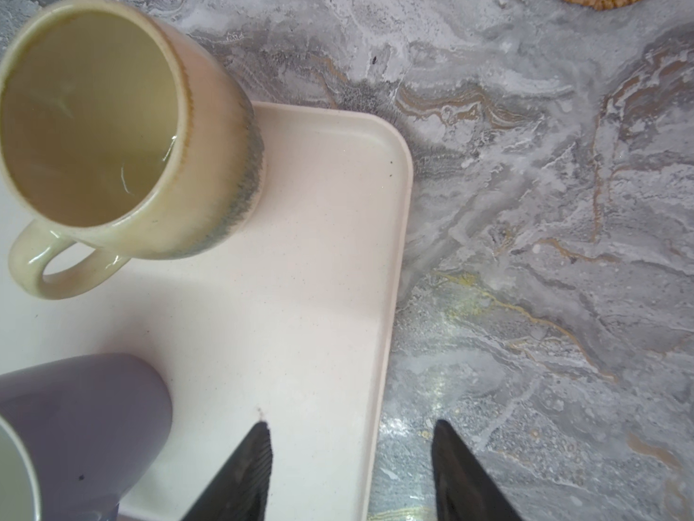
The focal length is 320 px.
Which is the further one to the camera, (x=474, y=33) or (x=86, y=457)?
(x=474, y=33)

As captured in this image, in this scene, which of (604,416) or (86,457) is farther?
(604,416)

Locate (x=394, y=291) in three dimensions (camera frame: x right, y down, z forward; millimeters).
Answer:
(28, 17, 182)

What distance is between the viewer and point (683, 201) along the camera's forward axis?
7.03 inches

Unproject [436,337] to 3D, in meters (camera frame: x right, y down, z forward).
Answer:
(0.055, 0.044, 0.195)

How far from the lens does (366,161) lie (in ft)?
0.648

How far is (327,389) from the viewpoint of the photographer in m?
0.199

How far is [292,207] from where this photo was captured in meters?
0.203

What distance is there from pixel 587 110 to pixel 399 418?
0.206 meters

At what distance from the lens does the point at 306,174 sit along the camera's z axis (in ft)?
0.662

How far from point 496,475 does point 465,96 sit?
21.5 centimetres

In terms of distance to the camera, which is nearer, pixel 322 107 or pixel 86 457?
pixel 86 457

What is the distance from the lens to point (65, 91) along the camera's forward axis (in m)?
0.142

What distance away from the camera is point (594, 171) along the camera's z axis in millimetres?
184

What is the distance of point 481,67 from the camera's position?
19.3 cm

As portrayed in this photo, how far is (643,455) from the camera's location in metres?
0.180

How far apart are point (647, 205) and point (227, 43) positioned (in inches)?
10.90

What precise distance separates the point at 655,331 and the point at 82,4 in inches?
12.27

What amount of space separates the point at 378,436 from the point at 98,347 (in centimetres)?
19.8

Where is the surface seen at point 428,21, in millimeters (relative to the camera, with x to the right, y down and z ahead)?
(51, -140, 197)

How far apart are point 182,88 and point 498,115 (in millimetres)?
171
